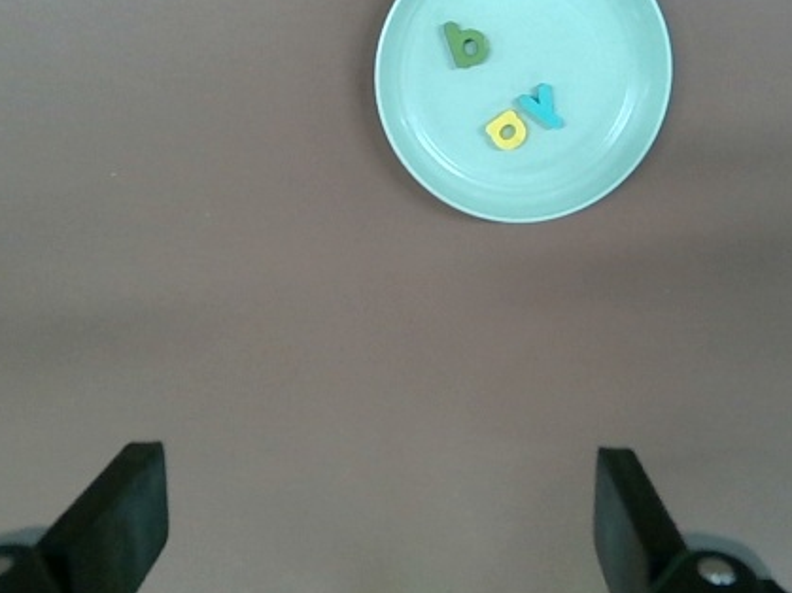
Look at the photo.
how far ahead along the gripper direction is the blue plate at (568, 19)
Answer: 350 mm
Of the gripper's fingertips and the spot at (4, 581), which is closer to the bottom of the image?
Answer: the spot at (4, 581)
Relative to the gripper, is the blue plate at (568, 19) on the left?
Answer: nope
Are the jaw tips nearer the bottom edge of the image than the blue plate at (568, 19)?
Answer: yep
